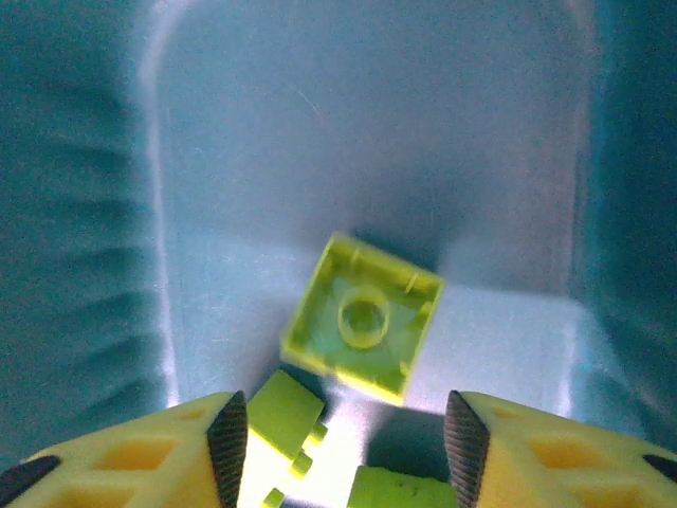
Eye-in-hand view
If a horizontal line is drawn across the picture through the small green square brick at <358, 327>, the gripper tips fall below it.
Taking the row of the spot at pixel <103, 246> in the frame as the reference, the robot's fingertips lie below it.
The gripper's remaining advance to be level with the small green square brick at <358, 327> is 2.5 centimetres.
